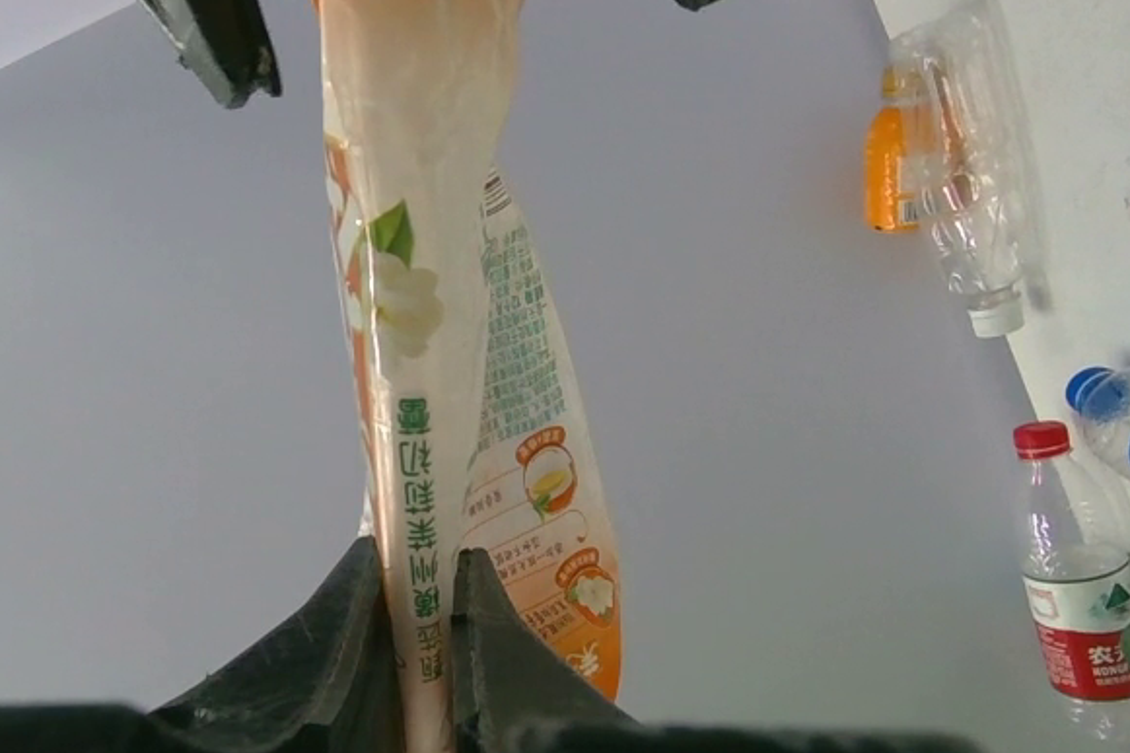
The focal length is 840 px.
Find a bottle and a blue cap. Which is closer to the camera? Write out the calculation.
Bottle: at (1078, 532), depth ≈ 56.6 cm
Blue cap: at (1090, 376), depth ≈ 49.2 cm
Comparison: 49.2 < 56.6
Answer: blue cap
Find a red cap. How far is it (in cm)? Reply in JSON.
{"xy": [1037, 436], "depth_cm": 56.3}
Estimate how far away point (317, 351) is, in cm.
77.0
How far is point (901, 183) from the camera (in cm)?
61.6
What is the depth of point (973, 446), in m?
0.66
